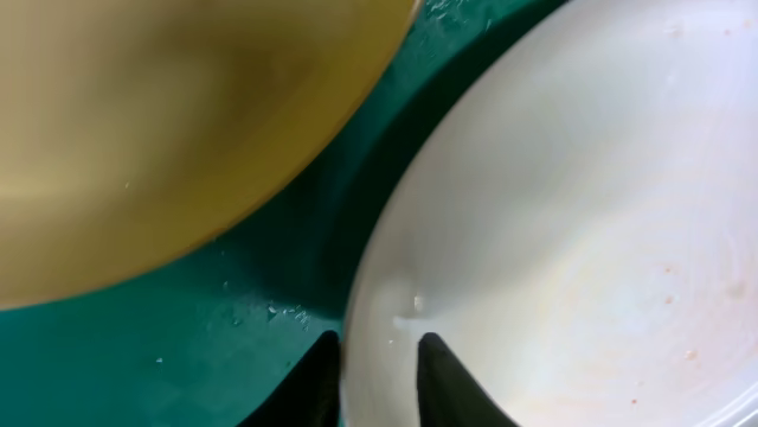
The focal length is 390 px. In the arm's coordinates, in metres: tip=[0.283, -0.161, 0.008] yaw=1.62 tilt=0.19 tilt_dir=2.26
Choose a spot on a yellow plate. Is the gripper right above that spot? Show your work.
Yellow plate: pixel (178, 100)
Where the gripper would land: (373, 331)
Error right in the image ≈ -0.043 m
Error up in the image ≈ 0.059 m
Image right, in the arm's axes = (cos(yaw), sin(yaw)) = (cos(1.62), sin(1.62)) = (-0.049, 0.999)
Image up, in the arm's axes = (-sin(yaw), cos(yaw)) = (-0.999, -0.049)
Move = error right × image right + error up × image up = -0.043 × (-0.049, 0.999) + 0.059 × (-0.999, -0.049) = (-0.057, -0.046) m
Goal = tip + move = (0.283, -0.161) + (-0.057, -0.046) = (0.226, -0.207) m
Length of the move = √((-0.057)² + (-0.046)²) = 0.073 m
Lined up (within 0.02 m)? 0.073 ≥ 0.02, so no
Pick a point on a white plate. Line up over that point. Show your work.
White plate: pixel (561, 250)
Where the gripper would land: (373, 331)
Error right in the image ≈ 0.055 m
Error up in the image ≈ 0.018 m
Image right, in the arm's axes = (cos(yaw), sin(yaw)) = (cos(1.62), sin(1.62)) = (-0.049, 0.999)
Image up, in the arm's axes = (-sin(yaw), cos(yaw)) = (-0.999, -0.049)
Move = error right × image right + error up × image up = 0.055 × (-0.049, 0.999) + 0.018 × (-0.999, -0.049) = (-0.021, 0.054) m
Goal = tip + move = (0.283, -0.161) + (-0.021, 0.054) = (0.262, -0.107) m
Length of the move = √((-0.021)² + 0.054²) = 0.058 m
Already lined up (within 0.02 m)? 0.058 ≥ 0.02, so no
